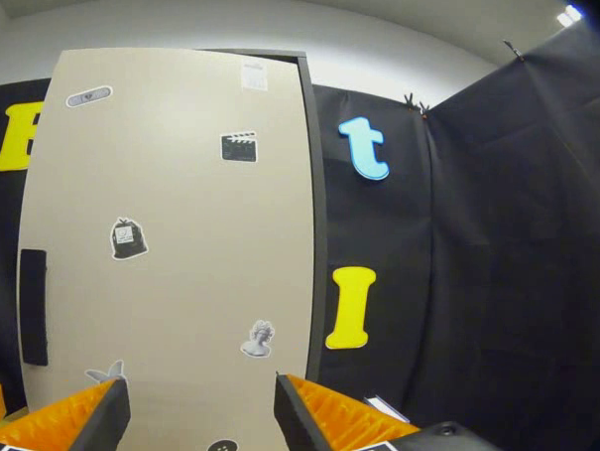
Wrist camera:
the surface at <420, 219>–the surface at <380, 180> distance: 16.6 cm
distance from camera to the surface at <14, 256>: 57.2 cm
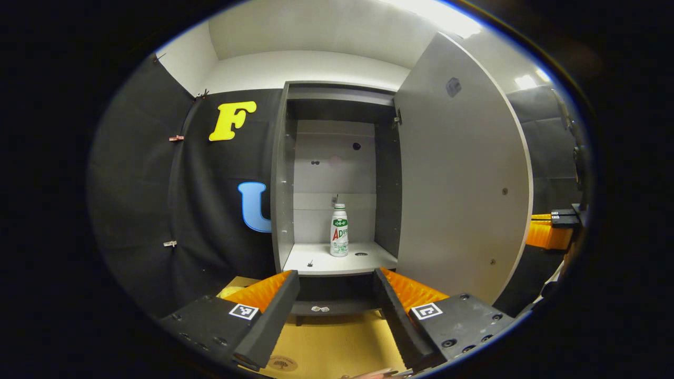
the surface at <444, 147>–the surface at <290, 76> distance: 121.0 cm
distance from camera to the surface at <290, 76>: 92.8 cm
